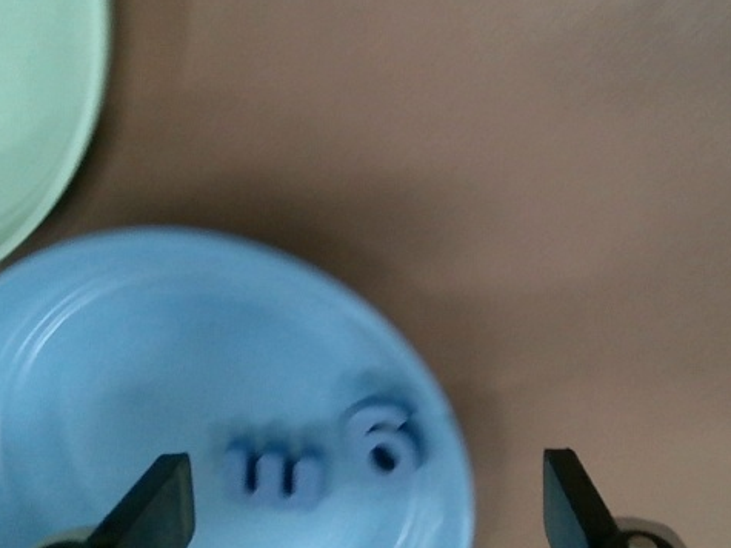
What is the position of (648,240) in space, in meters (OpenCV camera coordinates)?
(0.095, -0.011, 0.193)

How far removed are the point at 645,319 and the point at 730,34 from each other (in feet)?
0.31

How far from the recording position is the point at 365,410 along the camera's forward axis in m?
0.21

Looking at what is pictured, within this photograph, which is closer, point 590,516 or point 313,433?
point 590,516

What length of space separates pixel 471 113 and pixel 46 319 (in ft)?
0.54

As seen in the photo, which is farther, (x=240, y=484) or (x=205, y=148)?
(x=240, y=484)

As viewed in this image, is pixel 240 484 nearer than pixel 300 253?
No

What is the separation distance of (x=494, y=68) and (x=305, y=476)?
0.524 ft

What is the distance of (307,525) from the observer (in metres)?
0.24

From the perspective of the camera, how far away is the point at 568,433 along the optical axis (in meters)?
0.22

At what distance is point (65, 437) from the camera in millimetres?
244

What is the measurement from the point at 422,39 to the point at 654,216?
96 mm

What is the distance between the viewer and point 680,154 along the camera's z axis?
0.601 ft

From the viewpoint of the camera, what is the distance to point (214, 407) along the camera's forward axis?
233 millimetres

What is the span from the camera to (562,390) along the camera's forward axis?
21.3cm

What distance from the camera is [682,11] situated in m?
0.17

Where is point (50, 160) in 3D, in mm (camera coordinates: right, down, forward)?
(-105, -38, 203)
